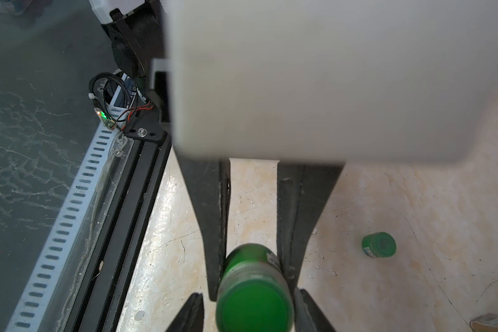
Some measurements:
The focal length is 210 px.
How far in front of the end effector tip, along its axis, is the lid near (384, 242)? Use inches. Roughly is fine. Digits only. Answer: 7
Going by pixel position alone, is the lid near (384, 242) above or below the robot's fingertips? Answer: above
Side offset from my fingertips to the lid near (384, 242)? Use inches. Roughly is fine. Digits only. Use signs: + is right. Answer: 8
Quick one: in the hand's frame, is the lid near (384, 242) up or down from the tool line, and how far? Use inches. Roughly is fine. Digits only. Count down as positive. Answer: 5
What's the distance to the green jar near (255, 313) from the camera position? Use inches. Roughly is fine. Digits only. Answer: 3
